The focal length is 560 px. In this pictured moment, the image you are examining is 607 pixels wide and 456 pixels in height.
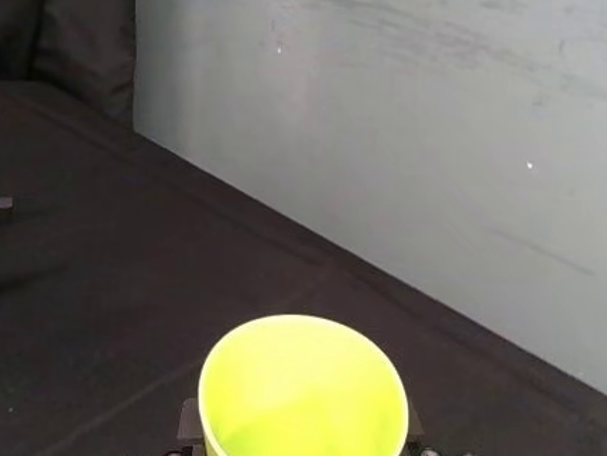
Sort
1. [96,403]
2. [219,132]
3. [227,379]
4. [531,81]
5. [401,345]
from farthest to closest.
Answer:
1. [219,132]
2. [531,81]
3. [401,345]
4. [96,403]
5. [227,379]

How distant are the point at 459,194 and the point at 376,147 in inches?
5.28

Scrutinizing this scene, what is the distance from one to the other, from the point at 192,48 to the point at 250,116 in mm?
175

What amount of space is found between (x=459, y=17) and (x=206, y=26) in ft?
1.49

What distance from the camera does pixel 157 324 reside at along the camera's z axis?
385 mm

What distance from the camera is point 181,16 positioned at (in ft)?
3.19

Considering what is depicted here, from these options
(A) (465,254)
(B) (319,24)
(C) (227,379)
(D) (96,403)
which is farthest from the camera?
(B) (319,24)

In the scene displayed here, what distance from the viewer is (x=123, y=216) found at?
50.0 cm

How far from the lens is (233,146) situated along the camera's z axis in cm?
97.8

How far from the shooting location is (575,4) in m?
0.58

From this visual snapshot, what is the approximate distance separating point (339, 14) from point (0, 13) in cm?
45.2

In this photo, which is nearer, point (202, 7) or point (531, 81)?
point (531, 81)

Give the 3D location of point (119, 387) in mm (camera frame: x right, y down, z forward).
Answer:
(-113, 98, 330)

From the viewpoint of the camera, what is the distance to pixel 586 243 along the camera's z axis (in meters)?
0.63

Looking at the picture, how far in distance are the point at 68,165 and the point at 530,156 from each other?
505mm

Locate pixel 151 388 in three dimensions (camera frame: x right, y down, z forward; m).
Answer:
(-0.094, 0.099, 0.333)

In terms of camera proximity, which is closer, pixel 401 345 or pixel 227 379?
pixel 227 379

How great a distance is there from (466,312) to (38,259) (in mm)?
545

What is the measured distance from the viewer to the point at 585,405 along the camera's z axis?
0.38 m

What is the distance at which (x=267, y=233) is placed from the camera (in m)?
0.52

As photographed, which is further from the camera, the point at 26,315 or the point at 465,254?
the point at 465,254

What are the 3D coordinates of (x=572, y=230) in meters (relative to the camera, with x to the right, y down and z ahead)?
(0.295, 0.004, 0.634)

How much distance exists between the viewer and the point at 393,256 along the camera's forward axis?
2.657ft
